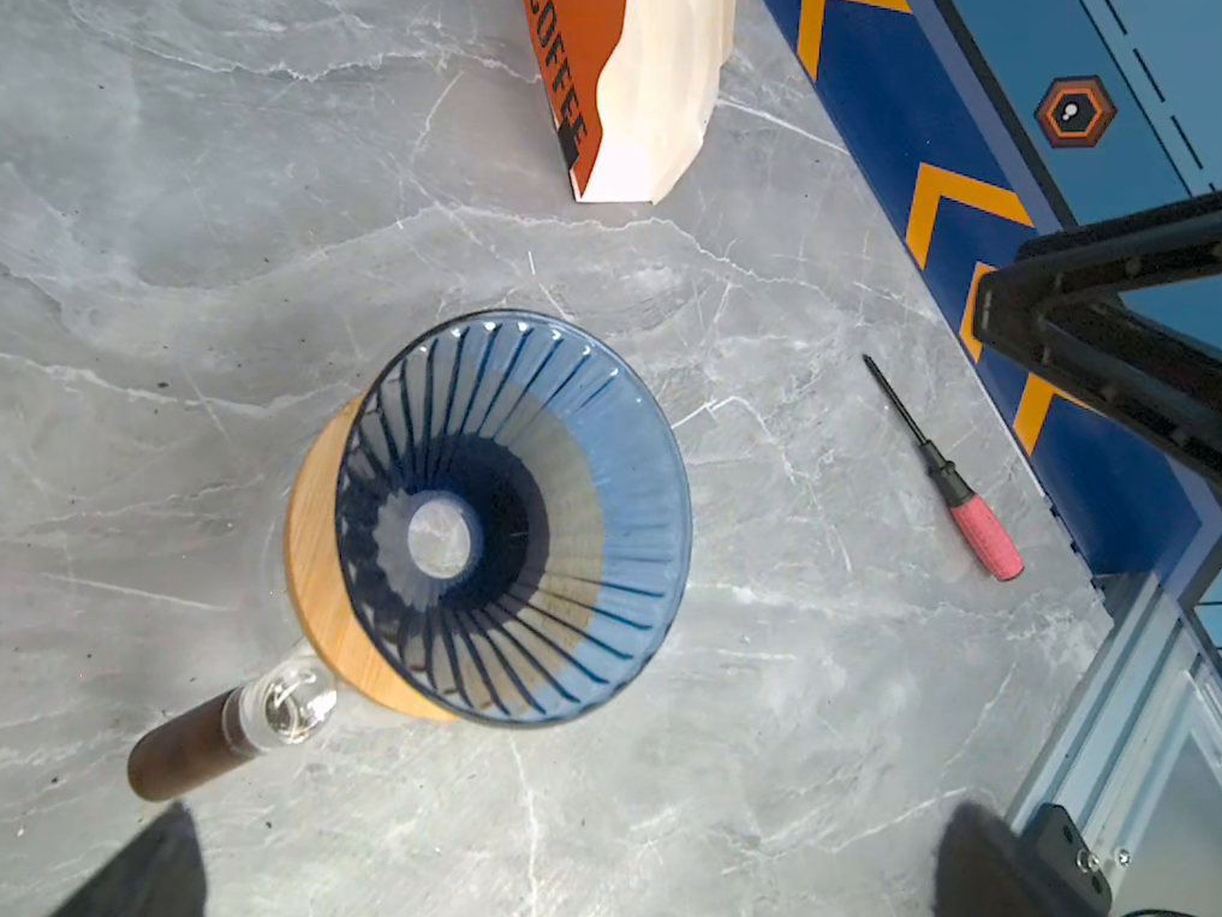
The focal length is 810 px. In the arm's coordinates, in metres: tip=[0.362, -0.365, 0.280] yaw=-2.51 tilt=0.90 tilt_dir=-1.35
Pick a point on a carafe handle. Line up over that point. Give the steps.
Carafe handle: at (189, 748)
Going straight down, the gripper lands at: (261, 743)
Error right in the image ≈ -0.030 m
Error up in the image ≈ 0.002 m
Image right, in the arm's axes = (cos(yaw), sin(yaw)) = (cos(-2.51), sin(-2.51)) = (-0.807, -0.590)
Image up, in the arm's axes = (-sin(yaw), cos(yaw)) = (0.590, -0.807)
Move = error right × image right + error up × image up = -0.030 × (-0.807, -0.590) + 0.002 × (0.590, -0.807) = (0.025, 0.016) m
New position = tip + move = (0.362, -0.365) + (0.025, 0.016) = (0.387, -0.349) m
Distance to move = √(0.025² + 0.016²) = 0.030 m
Lined up before moving (within 0.02 m)? 0.030 ≥ 0.02, so no
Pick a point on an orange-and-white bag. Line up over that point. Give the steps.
Orange-and-white bag: at (651, 12)
Going straight down, the gripper lands at: (261, 743)
Error right in the image ≈ 0.123 m
Error up in the image ≈ 0.299 m
Image right, in the arm's axes = (cos(yaw), sin(yaw)) = (cos(-2.51), sin(-2.51)) = (-0.807, -0.590)
Image up, in the arm's axes = (-sin(yaw), cos(yaw)) = (0.590, -0.807)
Move = error right × image right + error up × image up = 0.123 × (-0.807, -0.590) + 0.299 × (0.590, -0.807) = (0.077, -0.314) m
New position = tip + move = (0.362, -0.365) + (0.077, -0.314) = (0.439, -0.679) m
Distance to move = √(0.077² + (-0.314)²) = 0.323 m
Lined up before moving (within 0.02 m)? 0.323 ≥ 0.02, so no
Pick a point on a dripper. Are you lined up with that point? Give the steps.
Dripper: at (577, 459)
Going straight down, the gripper lands at: (261, 743)
Error right in the image ≈ 0.058 m
Error up in the image ≈ 0.078 m
Image right, in the arm's axes = (cos(yaw), sin(yaw)) = (cos(-2.51), sin(-2.51)) = (-0.807, -0.590)
Image up, in the arm's axes = (-sin(yaw), cos(yaw)) = (0.590, -0.807)
Move = error right × image right + error up × image up = 0.058 × (-0.807, -0.590) + 0.078 × (0.590, -0.807) = (-0.001, -0.097) m
New position = tip + move = (0.362, -0.365) + (-0.001, -0.097) = (0.361, -0.462) m
Distance to move = √((-0.001)² + (-0.097)²) = 0.097 m
Lined up (within 0.02 m)? 0.097 ≥ 0.02, so no
